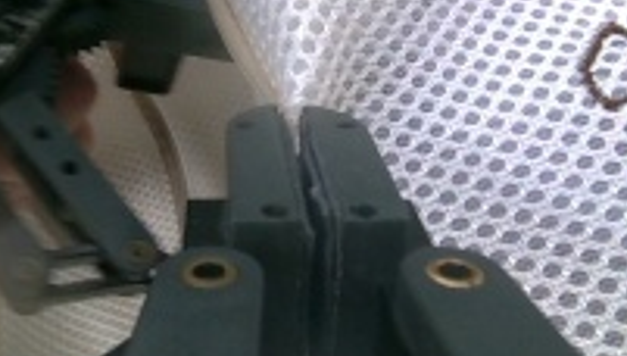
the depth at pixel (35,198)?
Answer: Pixel (35,198) sits 146 mm from the camera.
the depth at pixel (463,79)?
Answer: Pixel (463,79) sits 158 mm from the camera.
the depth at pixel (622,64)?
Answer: Pixel (622,64) sits 160 mm from the camera.
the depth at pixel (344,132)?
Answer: Pixel (344,132) sits 100 mm from the camera.
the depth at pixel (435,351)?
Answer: Pixel (435,351) sits 65 mm from the camera.
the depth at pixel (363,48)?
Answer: Pixel (363,48) sits 147 mm from the camera.
